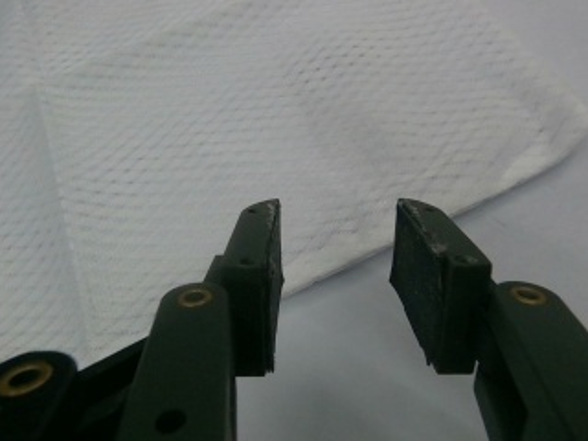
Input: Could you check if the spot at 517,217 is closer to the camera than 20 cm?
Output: yep
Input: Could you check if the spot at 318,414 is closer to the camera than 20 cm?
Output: yep
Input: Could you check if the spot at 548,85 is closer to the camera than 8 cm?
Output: nope
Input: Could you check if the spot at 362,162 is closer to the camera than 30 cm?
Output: yep
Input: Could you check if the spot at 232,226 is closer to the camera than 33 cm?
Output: yep
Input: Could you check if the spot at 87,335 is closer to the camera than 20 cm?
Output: yep
